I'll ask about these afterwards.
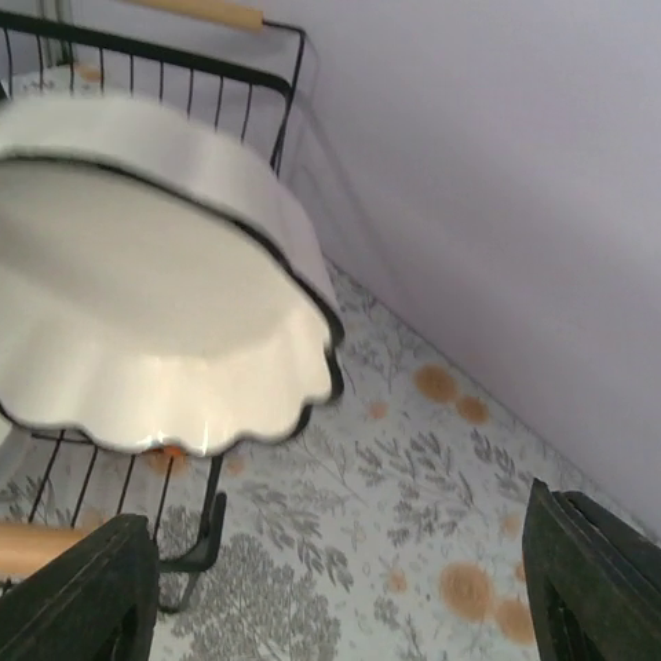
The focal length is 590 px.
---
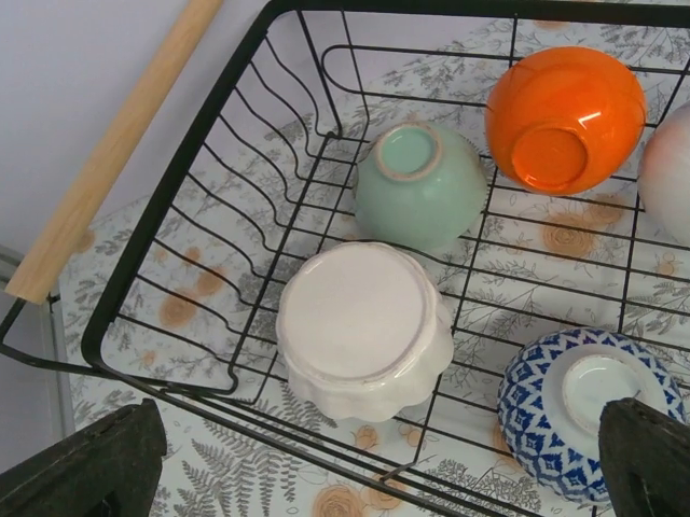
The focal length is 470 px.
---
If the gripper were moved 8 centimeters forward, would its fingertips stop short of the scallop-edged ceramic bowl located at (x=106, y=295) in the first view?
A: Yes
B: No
A
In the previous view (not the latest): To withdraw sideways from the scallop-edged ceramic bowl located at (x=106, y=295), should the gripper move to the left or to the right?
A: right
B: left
A
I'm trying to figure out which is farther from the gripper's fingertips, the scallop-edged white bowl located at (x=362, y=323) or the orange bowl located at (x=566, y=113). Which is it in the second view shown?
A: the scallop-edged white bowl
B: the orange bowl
B
